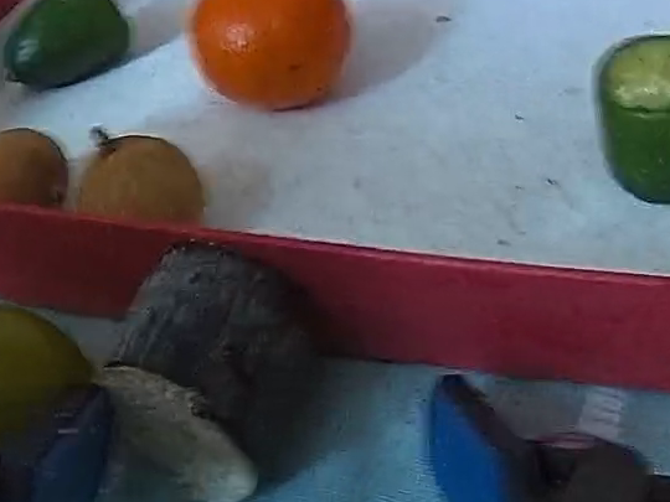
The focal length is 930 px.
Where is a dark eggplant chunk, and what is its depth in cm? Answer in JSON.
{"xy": [228, 347], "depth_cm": 15.4}
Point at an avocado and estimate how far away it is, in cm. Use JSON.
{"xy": [67, 34], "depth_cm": 27.6}
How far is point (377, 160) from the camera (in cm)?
23.0
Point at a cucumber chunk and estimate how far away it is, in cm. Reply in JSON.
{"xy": [665, 118], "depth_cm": 18.2}
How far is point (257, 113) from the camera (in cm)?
25.4
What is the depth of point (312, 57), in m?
0.236
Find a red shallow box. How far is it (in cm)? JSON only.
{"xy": [477, 316], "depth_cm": 15.8}
